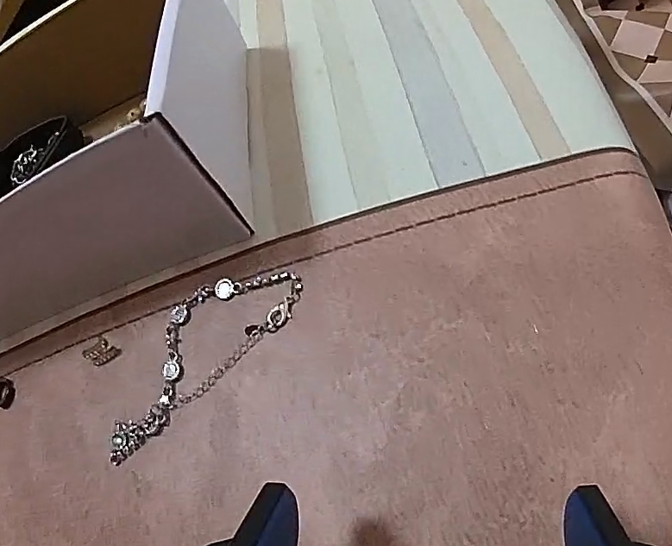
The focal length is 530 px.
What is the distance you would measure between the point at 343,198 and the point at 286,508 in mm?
117

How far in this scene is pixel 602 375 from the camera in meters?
0.140

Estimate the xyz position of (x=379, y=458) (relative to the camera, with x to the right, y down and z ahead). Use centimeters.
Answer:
(1.2, 5.4, 14.9)

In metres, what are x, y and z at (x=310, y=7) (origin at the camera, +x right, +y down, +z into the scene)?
(-0.019, -0.140, 0.256)

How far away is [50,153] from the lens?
0.775 ft

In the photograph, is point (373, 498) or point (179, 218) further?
point (179, 218)

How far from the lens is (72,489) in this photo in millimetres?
176

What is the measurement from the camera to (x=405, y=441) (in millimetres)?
149

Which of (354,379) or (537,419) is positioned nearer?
(537,419)

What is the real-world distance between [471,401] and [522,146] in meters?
0.096

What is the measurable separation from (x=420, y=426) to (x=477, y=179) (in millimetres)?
88

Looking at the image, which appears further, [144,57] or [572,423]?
[144,57]

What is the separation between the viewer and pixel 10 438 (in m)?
0.197

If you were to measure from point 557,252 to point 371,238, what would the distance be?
0.062 m

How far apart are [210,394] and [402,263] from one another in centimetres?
7.8

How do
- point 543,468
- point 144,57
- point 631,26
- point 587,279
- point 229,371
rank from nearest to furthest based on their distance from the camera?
point 543,468
point 587,279
point 229,371
point 144,57
point 631,26

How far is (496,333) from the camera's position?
155 mm

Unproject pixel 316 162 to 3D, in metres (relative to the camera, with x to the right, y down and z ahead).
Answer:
(-0.008, -0.043, 0.204)

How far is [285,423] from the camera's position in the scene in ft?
0.533

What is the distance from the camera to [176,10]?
0.161 metres

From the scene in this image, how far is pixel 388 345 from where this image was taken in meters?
0.164

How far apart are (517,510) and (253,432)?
0.085 m

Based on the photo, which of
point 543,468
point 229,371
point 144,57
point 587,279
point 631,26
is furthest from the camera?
point 631,26
